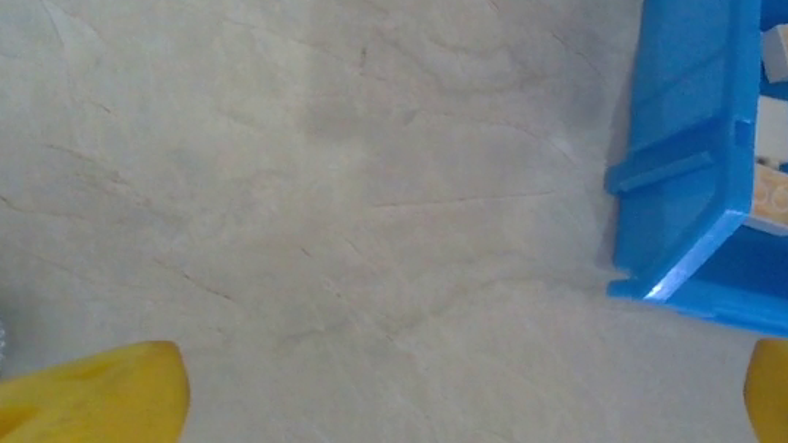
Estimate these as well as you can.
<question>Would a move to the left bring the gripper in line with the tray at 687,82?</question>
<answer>No.</answer>
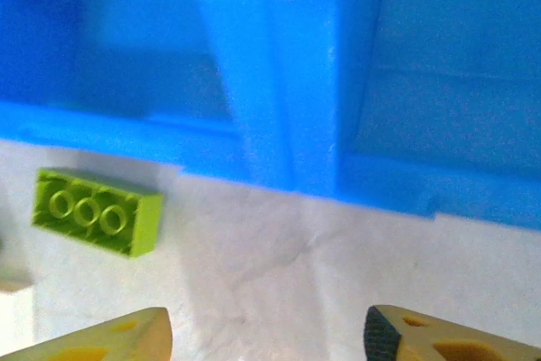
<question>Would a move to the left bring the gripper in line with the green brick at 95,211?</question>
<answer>Yes.</answer>
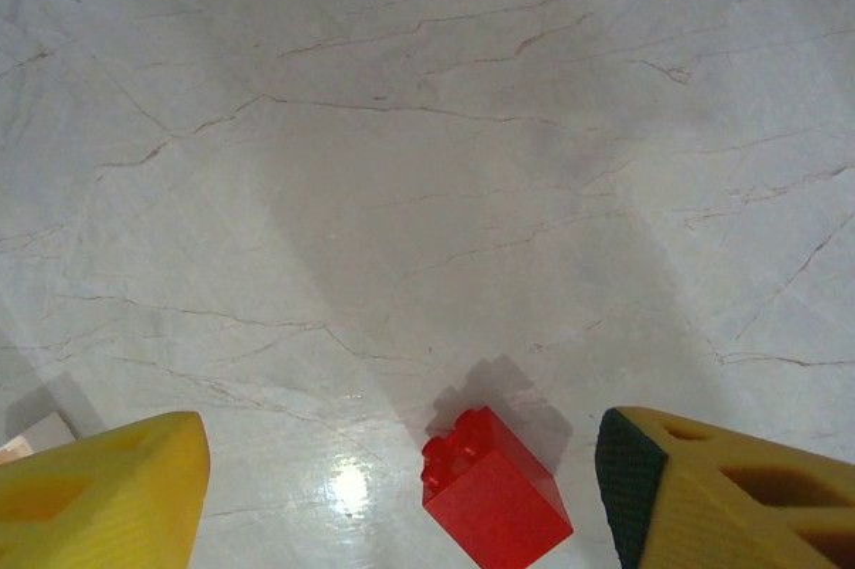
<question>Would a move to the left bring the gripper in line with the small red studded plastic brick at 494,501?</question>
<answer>No.</answer>
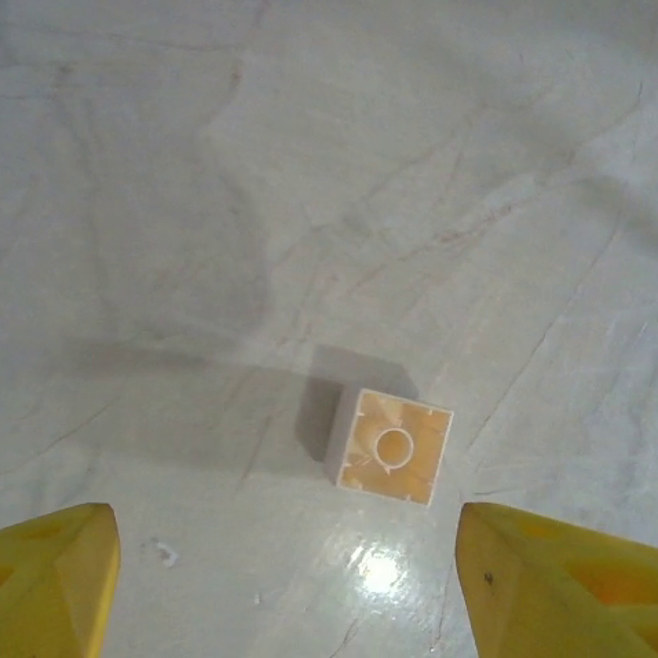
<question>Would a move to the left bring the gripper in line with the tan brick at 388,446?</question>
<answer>No.</answer>
